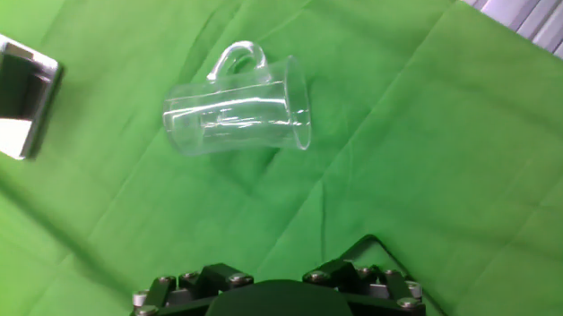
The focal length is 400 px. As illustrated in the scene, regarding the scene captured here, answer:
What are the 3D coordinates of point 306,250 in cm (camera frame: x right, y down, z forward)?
(2.6, 9.8, 43.0)

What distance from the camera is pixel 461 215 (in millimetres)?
382

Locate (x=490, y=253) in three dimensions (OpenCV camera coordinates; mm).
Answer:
(194, 89, 377)

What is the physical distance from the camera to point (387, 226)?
0.40 m

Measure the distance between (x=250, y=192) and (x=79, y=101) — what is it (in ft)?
0.80

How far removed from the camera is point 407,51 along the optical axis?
0.38 meters

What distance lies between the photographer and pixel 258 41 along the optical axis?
0.43 meters

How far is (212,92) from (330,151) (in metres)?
0.13

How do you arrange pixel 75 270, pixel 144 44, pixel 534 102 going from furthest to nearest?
1. pixel 75 270
2. pixel 144 44
3. pixel 534 102

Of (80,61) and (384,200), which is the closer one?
(384,200)

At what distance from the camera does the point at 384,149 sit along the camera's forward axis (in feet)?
1.31

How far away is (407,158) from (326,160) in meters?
0.08

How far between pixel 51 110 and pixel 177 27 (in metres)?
0.20

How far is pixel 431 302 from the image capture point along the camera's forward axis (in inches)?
15.50

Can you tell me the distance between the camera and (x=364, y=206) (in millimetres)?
408

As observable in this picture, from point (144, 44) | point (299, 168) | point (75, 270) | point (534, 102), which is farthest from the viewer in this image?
point (75, 270)

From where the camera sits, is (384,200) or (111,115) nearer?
(384,200)

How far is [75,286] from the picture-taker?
1.711ft

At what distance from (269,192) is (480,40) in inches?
9.88

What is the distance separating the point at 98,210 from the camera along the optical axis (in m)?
0.50

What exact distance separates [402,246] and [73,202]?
39.9 cm

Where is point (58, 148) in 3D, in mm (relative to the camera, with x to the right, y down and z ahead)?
(-280, -12, 513)

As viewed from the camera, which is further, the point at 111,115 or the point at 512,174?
the point at 111,115
